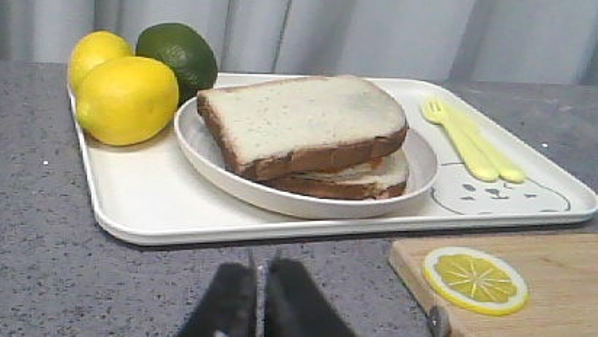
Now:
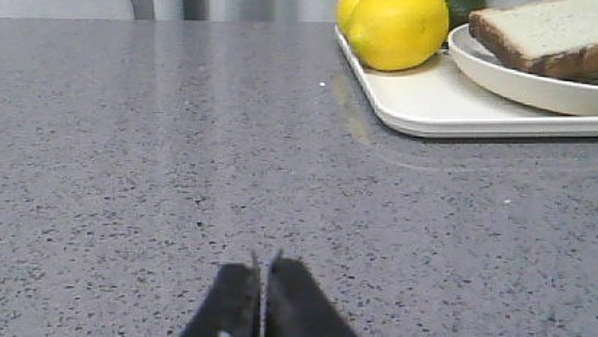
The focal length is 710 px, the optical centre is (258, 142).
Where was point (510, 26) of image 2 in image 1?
[231, 115]
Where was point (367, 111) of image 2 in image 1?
[90, 207]
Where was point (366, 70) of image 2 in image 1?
[94, 146]
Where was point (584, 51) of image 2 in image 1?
[291, 154]
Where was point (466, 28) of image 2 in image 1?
[194, 104]
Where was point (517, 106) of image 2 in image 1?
[232, 198]
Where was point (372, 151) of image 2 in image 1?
[89, 262]
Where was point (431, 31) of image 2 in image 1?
[160, 109]
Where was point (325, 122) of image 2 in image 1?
[42, 224]
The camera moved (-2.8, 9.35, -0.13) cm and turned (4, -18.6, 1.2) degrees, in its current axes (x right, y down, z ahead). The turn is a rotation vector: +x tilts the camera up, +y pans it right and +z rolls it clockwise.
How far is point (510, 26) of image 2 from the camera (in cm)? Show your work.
In image 1: (231, 115)
Lens distortion: small
Without the rotation = (231, 115) rotated by (-4, 18.6, -1.2) degrees = (467, 163)
Disparity in y = 163 - 26 = 137 px
Pixels from centre = 163 - 142 = 21 px
Depth = (focal length * move down - pixels from centre * move ahead) / disparity = (710 * 9.35 - 21 * (-0.13)) / 137 = (6638.5 - (-2.73)) / 137 = 6641.23 / 137 = 48.5 cm
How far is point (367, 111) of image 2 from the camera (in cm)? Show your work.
In image 1: (90, 207)
Lens distortion: small
Without the rotation = (90, 207) rotated by (-4, 18.6, -1.2) degrees = (325, 257)
Disparity in y = 257 - 111 = 146 px
Pixels from centre = 257 - 142 = 115 px
Depth = (focal length * move down - pixels from centre * move ahead) / disparity = (710 * 9.35 - 115 * (-0.13)) / 146 = (6638.5 - (-14.95)) / 146 = 6653.45 / 146 = 45.6 cm
